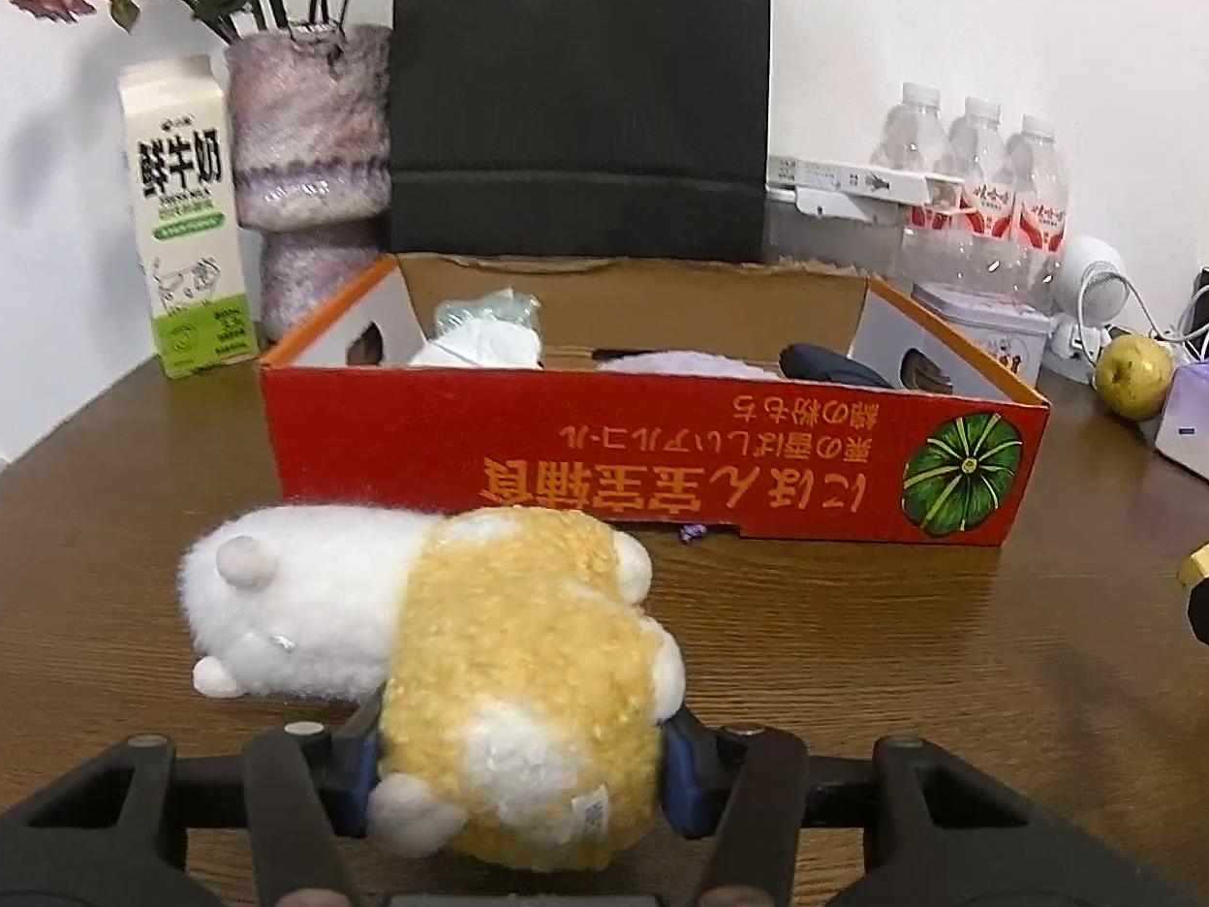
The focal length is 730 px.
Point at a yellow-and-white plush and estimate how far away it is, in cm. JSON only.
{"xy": [533, 688], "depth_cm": 11.6}
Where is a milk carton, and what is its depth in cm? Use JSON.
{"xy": [172, 102], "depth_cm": 39.0}
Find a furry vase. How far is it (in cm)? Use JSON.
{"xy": [307, 89], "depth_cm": 41.0}
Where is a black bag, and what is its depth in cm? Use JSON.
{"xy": [581, 58], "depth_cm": 40.3}
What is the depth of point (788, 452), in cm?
26.5
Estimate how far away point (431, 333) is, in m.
0.482
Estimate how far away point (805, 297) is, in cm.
44.6
